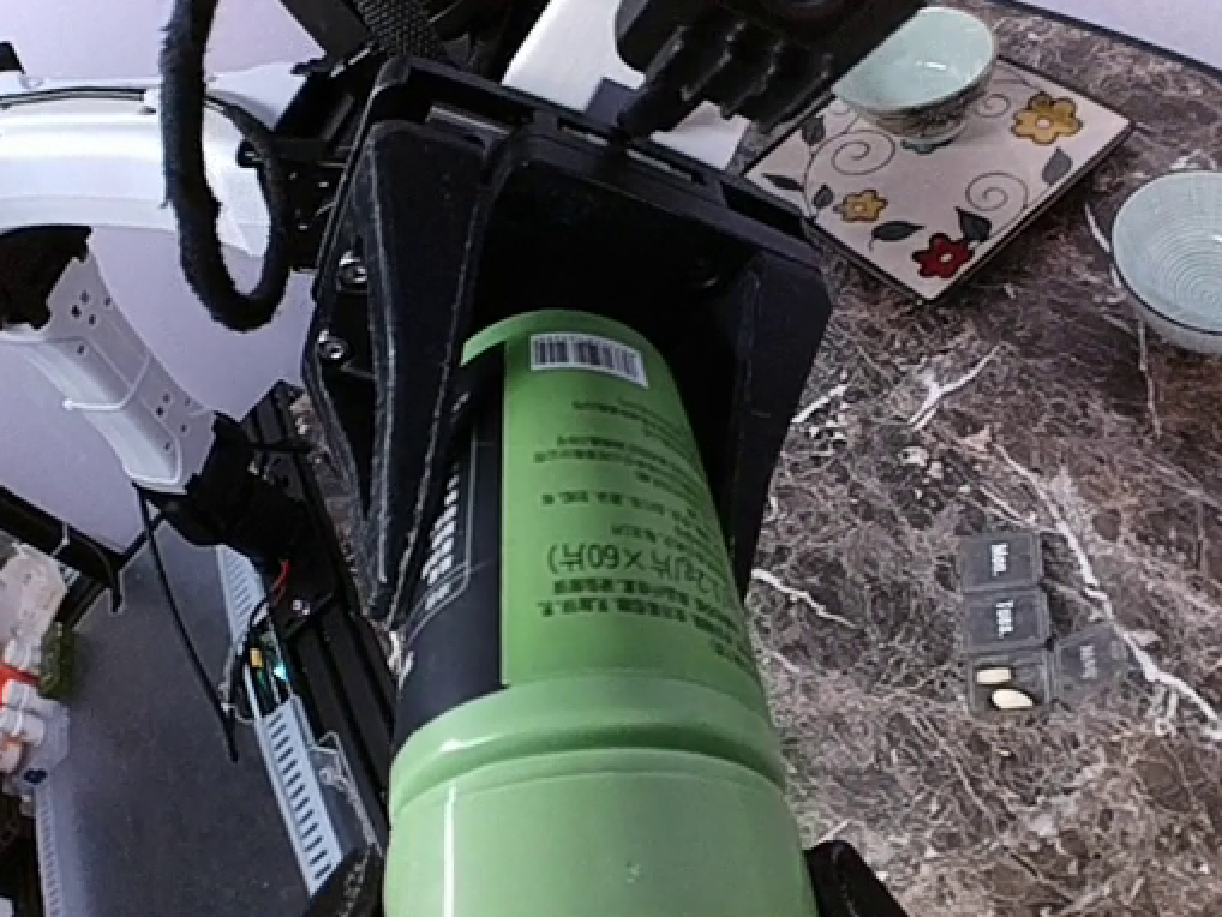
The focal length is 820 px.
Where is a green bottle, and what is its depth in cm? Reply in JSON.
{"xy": [598, 877], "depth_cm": 6.9}
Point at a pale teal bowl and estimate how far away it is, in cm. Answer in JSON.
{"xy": [1211, 253], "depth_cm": 34.2}
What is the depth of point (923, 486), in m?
0.41
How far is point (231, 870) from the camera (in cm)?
51.2
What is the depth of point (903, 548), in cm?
39.7
